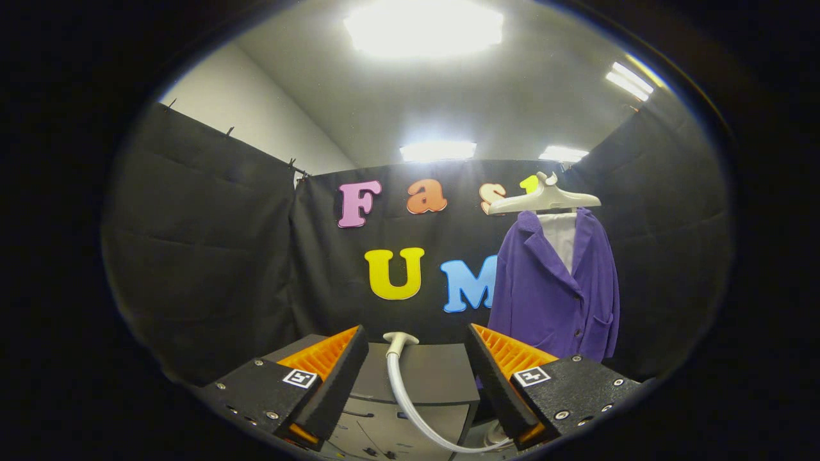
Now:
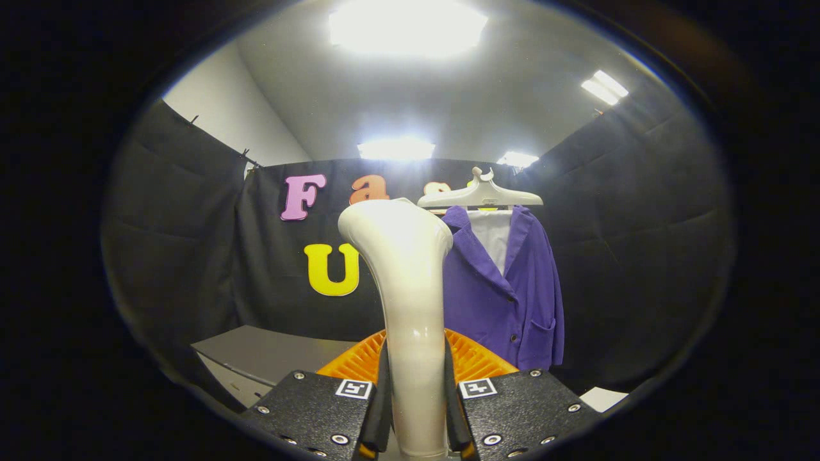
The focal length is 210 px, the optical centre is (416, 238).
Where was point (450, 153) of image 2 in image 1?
[498, 153]
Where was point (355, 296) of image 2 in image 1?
[417, 299]
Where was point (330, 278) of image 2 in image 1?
[392, 282]
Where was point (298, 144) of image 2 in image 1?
[342, 152]
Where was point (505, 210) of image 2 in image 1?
[569, 213]
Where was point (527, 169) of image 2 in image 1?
[575, 167]
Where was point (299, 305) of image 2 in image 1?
[360, 310]
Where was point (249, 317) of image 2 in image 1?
[308, 323]
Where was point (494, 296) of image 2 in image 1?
[563, 295]
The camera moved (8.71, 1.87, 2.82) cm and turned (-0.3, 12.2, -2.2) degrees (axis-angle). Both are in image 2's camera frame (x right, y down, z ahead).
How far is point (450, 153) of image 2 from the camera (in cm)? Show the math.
Same point in image 1: (498, 153)
Lens distortion: too large to triangulate
Estimated depth: about 316.1 cm
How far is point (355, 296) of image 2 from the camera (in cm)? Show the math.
Same point in image 1: (417, 299)
Lens distortion: too large to triangulate
Estimated depth: about 99.8 cm
